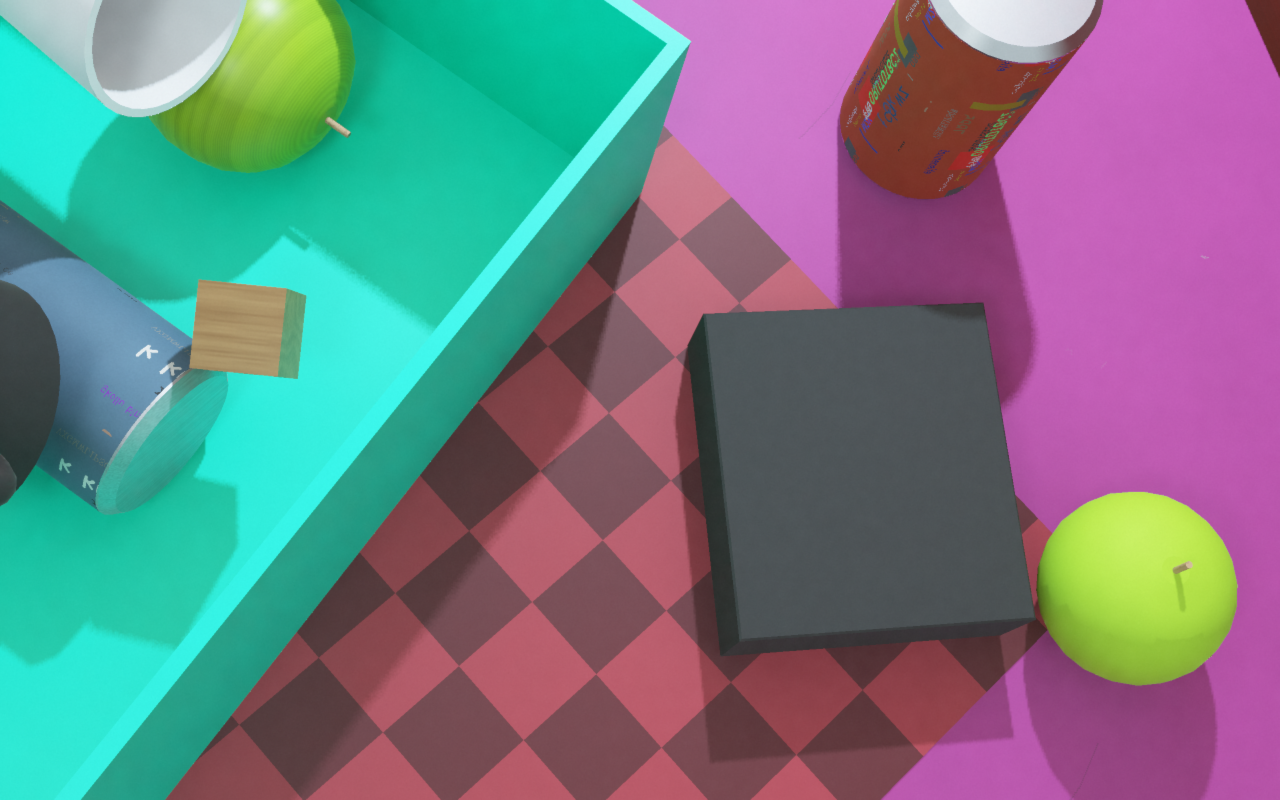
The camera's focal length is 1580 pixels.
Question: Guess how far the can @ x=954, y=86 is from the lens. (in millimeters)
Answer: about 569 millimetres

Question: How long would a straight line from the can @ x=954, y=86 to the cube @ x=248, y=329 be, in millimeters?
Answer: about 263 millimetres

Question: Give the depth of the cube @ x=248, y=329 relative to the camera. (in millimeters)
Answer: about 513 millimetres

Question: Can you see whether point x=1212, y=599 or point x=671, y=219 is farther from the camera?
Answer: point x=671, y=219

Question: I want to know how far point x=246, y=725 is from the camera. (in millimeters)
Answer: about 558 millimetres

